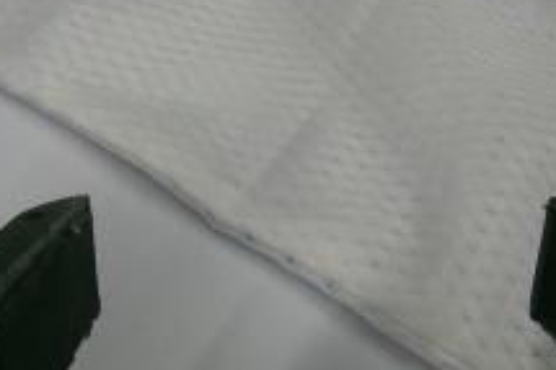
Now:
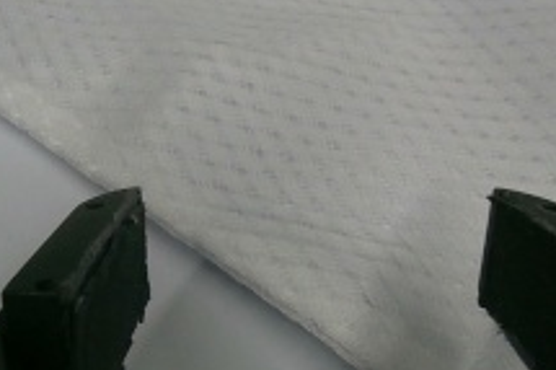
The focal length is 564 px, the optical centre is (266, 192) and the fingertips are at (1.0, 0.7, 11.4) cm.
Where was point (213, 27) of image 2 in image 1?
out of view
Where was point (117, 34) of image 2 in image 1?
out of view
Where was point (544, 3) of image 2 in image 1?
out of view
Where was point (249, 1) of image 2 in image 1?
out of view
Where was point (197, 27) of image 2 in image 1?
out of view
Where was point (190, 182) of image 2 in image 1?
[61, 80]
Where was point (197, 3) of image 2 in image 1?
out of view
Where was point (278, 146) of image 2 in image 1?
[128, 60]
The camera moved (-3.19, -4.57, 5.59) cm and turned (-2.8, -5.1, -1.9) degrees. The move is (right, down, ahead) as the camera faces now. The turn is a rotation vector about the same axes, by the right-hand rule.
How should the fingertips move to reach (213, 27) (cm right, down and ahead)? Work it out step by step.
Match in image 1: out of view, so can't triangulate
Estimated depth ≈ 16.1 cm
Right of the camera = (x - centre x) * depth / focal length = (213 - 266) * 16.1 / 564 = -1.5 cm
Down from the camera = (y - centre y) * depth / focal length = (27 - 192) * 16.1 / 564 = -4.7 cm
Offset = (right, down, depth) - fingertips = (-1.5, -4.7, 16.1) - (1.0, 0.7, 11.4) = (-2.5, -5.4, 4.7) cm
Between the fingers? no
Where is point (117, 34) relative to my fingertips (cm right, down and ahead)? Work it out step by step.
Match in image 1: out of view, so can't triangulate
Estimated depth ≈ 15.7 cm
Right of the camera = (x - centre x) * depth / focal length = (117 - 266) * 15.7 / 564 = -4.1 cm
Down from the camera = (y - centre y) * depth / focal length = (34 - 192) * 15.7 / 564 = -4.4 cm
Offset = (right, down, depth) - fingertips = (-4.1, -4.4, 15.7) - (1.0, 0.7, 11.4) = (-5.1, -5.1, 4.3) cm
Between the fingers? no
